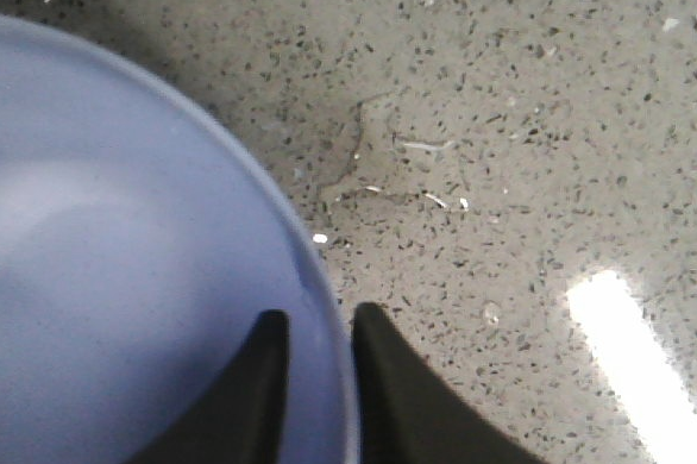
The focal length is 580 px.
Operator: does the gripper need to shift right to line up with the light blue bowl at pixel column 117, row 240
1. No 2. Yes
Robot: 1
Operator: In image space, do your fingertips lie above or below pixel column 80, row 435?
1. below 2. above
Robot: 2
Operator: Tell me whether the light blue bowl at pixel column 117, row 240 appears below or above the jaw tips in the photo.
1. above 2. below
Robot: 1
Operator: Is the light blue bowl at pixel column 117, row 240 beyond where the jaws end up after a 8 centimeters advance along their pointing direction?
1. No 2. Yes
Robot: 1
